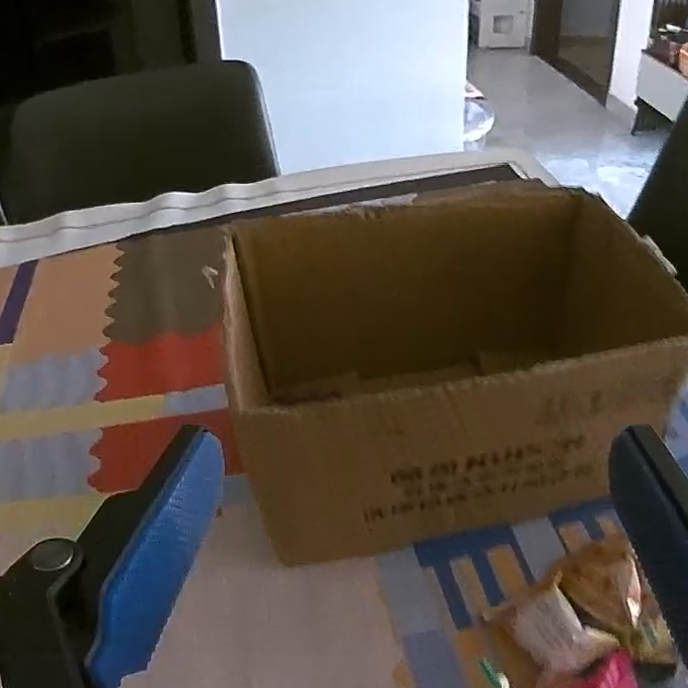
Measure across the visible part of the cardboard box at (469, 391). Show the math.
Actual size ≈ 19.6 cm
Edges: (443, 198), (488, 523)
Size in pixels = √((488 - 443)² + (523 - 198)²) = 328 px
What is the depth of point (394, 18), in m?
1.367
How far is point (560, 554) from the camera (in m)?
0.337
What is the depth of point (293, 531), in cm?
30.0
